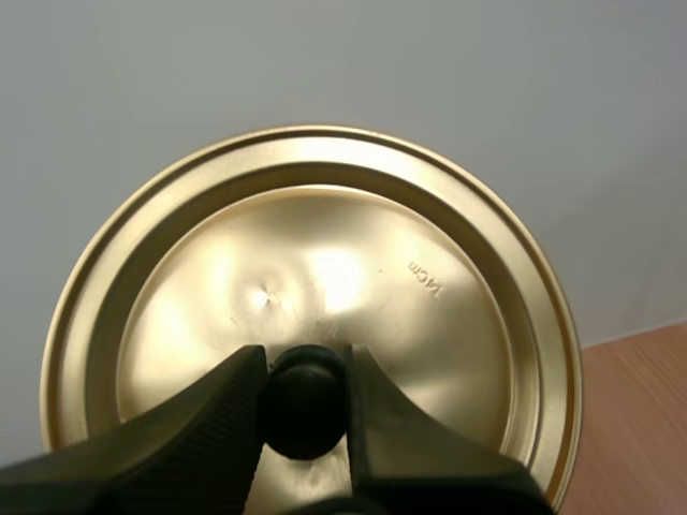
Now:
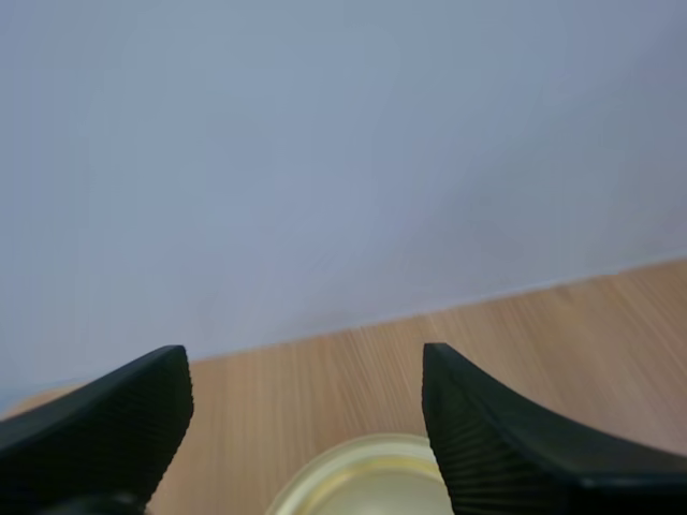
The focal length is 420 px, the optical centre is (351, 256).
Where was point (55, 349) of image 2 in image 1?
hidden
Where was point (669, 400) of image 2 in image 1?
[670, 459]
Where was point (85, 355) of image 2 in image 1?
hidden
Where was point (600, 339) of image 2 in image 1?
[605, 403]
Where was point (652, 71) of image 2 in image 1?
[606, 200]
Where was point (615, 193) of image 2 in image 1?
[600, 281]
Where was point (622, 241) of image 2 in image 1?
[615, 315]
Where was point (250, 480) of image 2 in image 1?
out of view
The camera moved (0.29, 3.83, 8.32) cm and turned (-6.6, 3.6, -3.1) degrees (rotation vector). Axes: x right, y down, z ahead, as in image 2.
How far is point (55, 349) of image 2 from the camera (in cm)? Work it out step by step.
Same point in image 1: hidden, so can't triangulate
Depth by eye ≈ 35.3 cm
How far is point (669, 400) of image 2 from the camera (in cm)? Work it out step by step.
Same point in image 1: (670, 459)
Lens distortion: small
Corrected for the turn = (670, 459) rotated by (6.6, -3.6, 3.1) degrees = (608, 410)
Shift in x = 608 - 669 = -61 px
Pixels from centre = 608 - 351 = 257 px
Depth = (focal length · move right - pixels from centre · move ahead) / shift = (420 · 0.29 - 257 · 8.32) / (-61) = (121.8 - 2138.24) / (-61) = -2016.44 / (-61) = 33.1 cm
